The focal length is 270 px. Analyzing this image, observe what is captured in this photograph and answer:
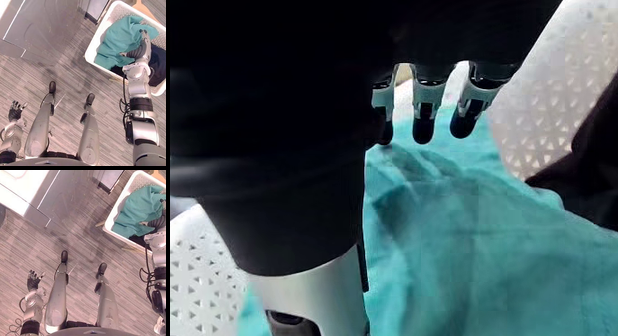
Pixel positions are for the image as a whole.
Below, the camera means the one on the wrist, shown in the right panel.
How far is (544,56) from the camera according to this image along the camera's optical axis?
21.0 centimetres

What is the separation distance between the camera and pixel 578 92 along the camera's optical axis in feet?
0.698

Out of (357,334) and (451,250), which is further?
(451,250)

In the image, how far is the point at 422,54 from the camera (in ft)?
0.249

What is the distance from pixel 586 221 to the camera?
14.2cm

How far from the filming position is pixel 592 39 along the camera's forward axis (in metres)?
0.205

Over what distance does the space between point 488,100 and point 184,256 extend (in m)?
0.203

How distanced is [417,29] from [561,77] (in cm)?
19.1

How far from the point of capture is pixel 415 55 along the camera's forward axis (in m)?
0.075

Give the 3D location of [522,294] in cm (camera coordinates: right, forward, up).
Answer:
(5.9, 12.4, -5.9)

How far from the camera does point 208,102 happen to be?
0.040m

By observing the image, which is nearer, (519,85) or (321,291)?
(321,291)

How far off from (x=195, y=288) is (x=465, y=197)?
17.4cm

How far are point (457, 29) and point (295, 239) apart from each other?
6.2 cm

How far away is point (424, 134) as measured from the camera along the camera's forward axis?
15.8cm

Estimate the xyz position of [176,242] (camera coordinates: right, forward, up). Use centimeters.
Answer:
(-13.9, 16.6, -4.8)

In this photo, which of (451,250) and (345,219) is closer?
(345,219)
